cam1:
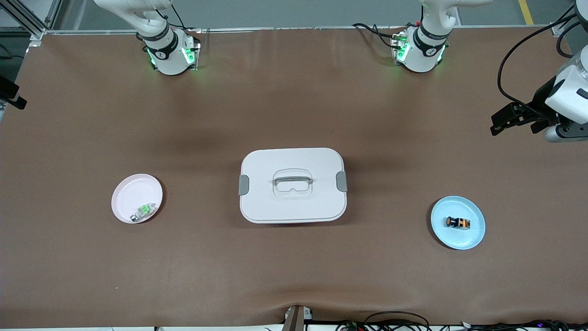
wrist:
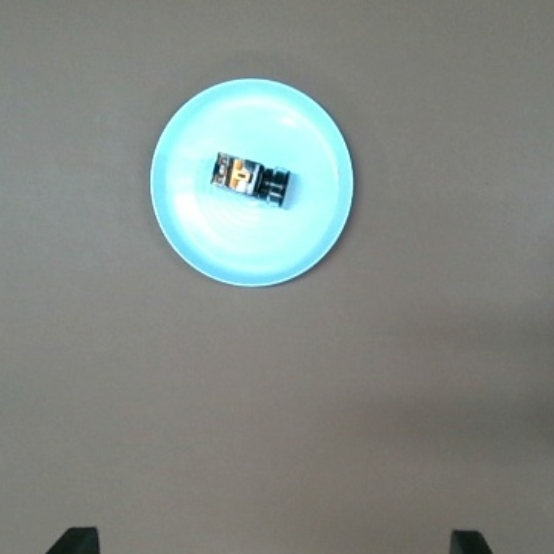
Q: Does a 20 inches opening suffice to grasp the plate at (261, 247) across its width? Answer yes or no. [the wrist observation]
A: Yes.
